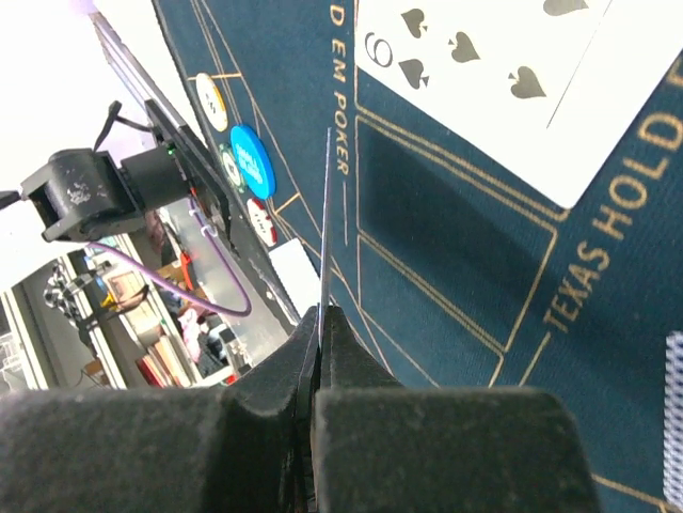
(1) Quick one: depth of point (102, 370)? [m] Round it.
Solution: Approximately 2.09 metres
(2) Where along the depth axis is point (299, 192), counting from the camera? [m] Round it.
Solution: Approximately 0.25 metres
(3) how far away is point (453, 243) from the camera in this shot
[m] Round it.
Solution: Approximately 0.15 metres
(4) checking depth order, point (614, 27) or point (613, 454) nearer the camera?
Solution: Point (614, 27)
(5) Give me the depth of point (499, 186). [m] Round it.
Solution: Approximately 0.12 metres
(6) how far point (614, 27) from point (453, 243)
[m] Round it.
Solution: Approximately 0.08 metres
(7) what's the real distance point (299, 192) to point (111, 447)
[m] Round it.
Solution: Approximately 0.22 metres
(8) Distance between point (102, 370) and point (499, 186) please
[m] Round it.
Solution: Approximately 2.41 metres
